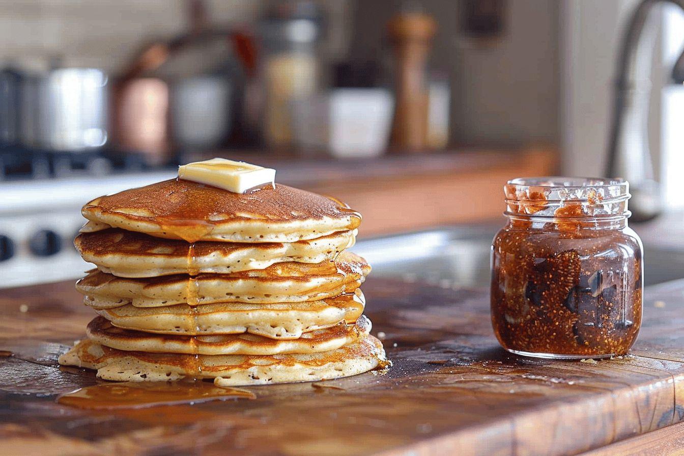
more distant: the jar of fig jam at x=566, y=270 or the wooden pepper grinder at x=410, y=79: wooden pepper grinder
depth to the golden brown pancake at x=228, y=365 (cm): 66
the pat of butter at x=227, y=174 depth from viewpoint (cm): 68
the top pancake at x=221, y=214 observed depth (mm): 657
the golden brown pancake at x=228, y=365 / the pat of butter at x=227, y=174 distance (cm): 9
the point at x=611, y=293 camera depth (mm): 684
